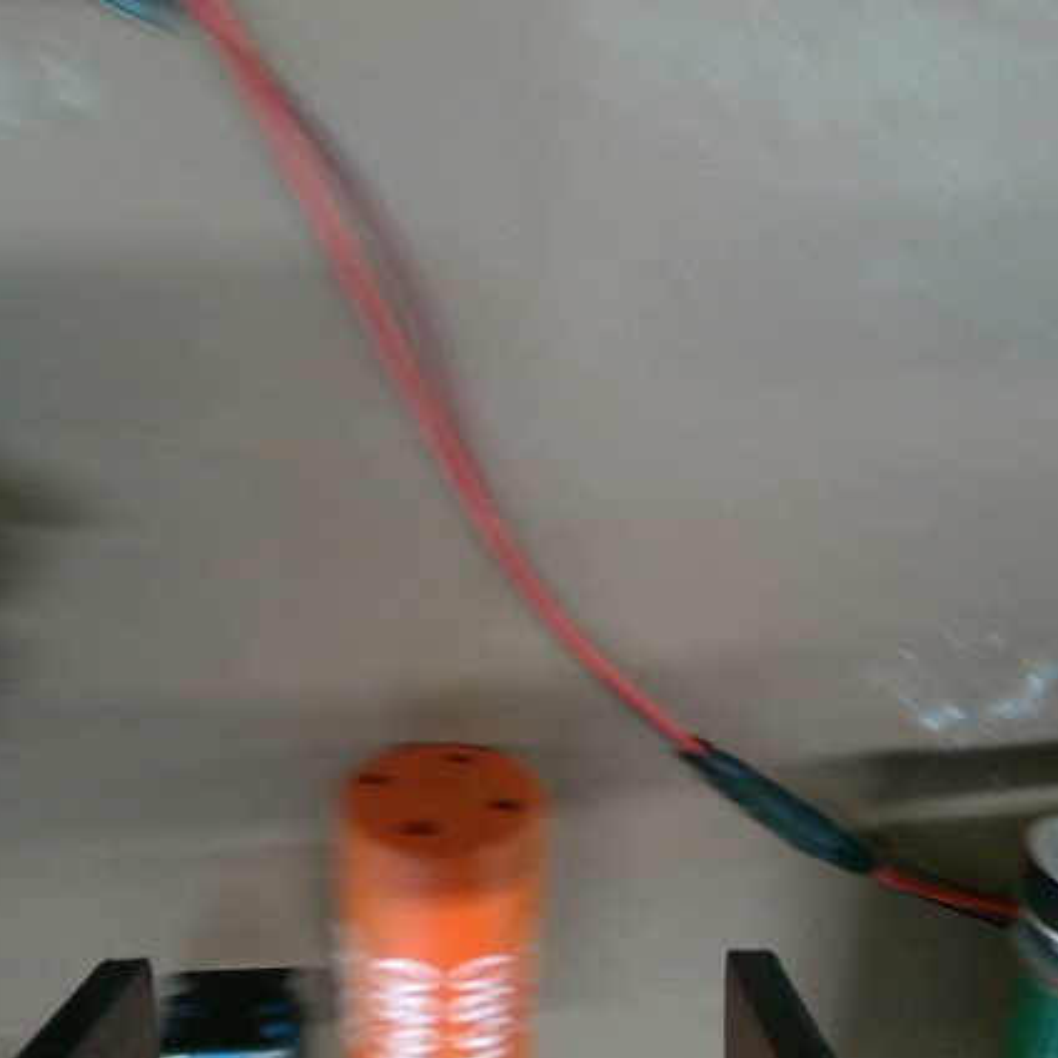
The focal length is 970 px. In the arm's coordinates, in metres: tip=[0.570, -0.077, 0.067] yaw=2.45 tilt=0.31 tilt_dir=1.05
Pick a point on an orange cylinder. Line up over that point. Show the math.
Orange cylinder: at (440, 822)
Going straight down, the gripper lands at: (445, 825)
Offset right in the picture ≈ -0.001 m
Offset up in the picture ≈ -0.001 m
Picture right, in the arm's axes = (cos(yaw), sin(yaw)) = (cos(2.45), sin(2.45)) = (-0.770, 0.638)
Picture up, in the arm's axes = (-sin(yaw), cos(yaw)) = (-0.638, -0.770)
Move = offset right × picture right + offset up × picture up = -0.001 × (-0.770, 0.638) + (-0.001) × (-0.638, -0.770) = (0.001, 0.000) m
New position = tip + move = (0.570, -0.077) + (0.001, 0.000) = (0.571, -0.077) m
Length of the move = √(0.001² + 0.000²) = 0.001 m
Already lined up (within 0.02 m)? 0.001 < 0.02, so yes
